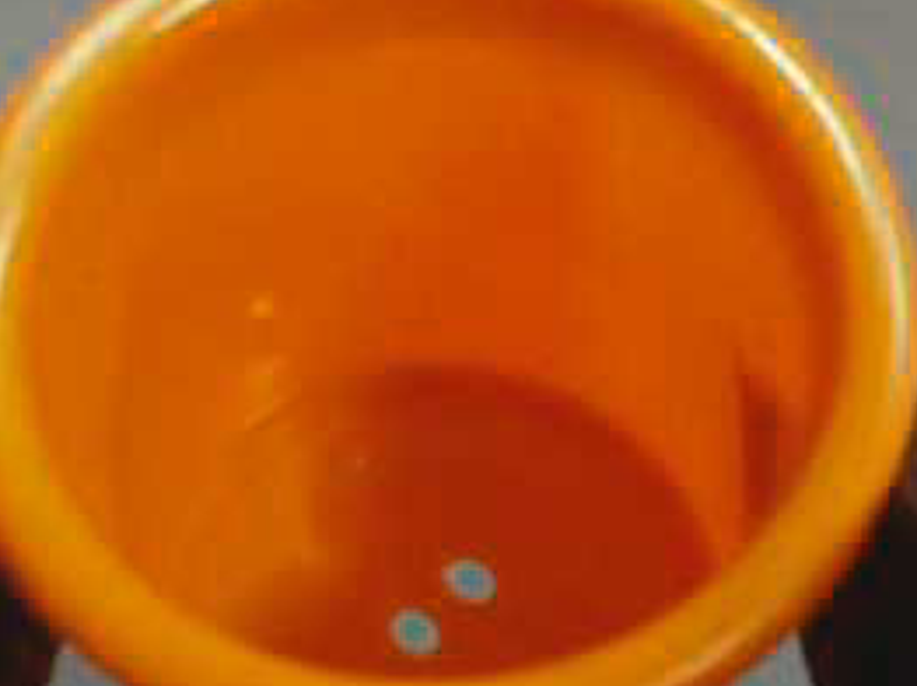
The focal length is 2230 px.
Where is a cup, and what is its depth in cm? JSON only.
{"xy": [435, 355], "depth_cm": 15.9}
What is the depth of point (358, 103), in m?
0.14
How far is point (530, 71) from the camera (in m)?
0.14
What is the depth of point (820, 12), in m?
0.20
